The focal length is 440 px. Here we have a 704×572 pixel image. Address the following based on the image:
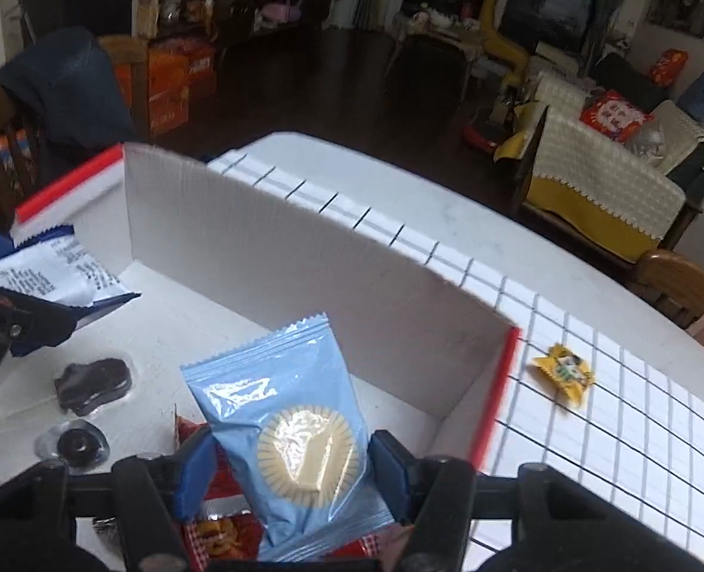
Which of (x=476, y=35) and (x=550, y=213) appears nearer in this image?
(x=550, y=213)

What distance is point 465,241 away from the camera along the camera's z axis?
45.4cm

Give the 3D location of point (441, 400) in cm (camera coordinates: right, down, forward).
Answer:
(6.0, 7.3, 27.9)

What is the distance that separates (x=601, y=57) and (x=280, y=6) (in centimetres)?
302.5

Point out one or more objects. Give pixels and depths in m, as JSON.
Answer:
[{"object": "light blue snack packet", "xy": [297, 436], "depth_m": 0.133}, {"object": "white packet", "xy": [52, 274], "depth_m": 0.164}, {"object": "yellow sweet", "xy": [565, 373], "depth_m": 0.331}, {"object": "box", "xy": [306, 251], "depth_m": 0.260}, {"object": "checked tablecloth", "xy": [634, 436], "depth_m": 0.329}]

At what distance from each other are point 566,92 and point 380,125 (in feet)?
3.604

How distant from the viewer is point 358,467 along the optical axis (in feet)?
0.435

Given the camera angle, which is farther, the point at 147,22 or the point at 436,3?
the point at 436,3

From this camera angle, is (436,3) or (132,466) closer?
(132,466)

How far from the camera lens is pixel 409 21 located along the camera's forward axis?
278.8 centimetres

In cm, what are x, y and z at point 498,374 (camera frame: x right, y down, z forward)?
(7.1, 4.0, 20.0)

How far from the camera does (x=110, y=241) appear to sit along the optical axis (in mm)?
293

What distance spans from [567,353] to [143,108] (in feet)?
3.012

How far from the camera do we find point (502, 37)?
380.2cm

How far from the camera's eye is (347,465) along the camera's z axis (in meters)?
0.132

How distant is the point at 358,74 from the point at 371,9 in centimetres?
174.2

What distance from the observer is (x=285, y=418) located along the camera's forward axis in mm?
135

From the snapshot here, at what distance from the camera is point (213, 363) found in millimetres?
138
